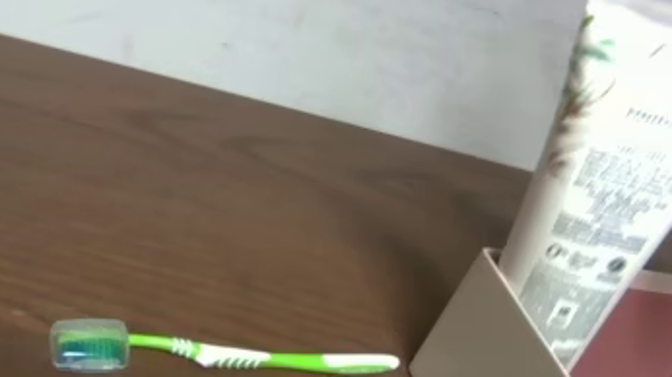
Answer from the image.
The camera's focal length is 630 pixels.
Input: For the spot at (92,140) and the spot at (401,206), which is farther from the camera? Answer in a sentence.
Output: Of the spot at (92,140) and the spot at (401,206), the one sitting further away is the spot at (401,206).
Input: For the spot at (121,16) and the spot at (201,164), which is farther from the camera? Answer in a sentence.
Output: Of the spot at (121,16) and the spot at (201,164), the one sitting further away is the spot at (121,16).
Input: For the spot at (523,292) and the spot at (657,333), which is farther from the camera? Answer in a sentence.
Output: Of the spot at (523,292) and the spot at (657,333), the one sitting further away is the spot at (657,333).
Input: Please determine how far apart the spot at (201,164) and the spot at (523,292) are. Answer in a sentence.
Output: The spot at (201,164) and the spot at (523,292) are 26.6 centimeters apart.
Input: Where along the depth axis is the spot at (26,259), counting from the camera? Answer in a sentence.
Output: The spot at (26,259) has a depth from the camera of 33.3 centimeters.
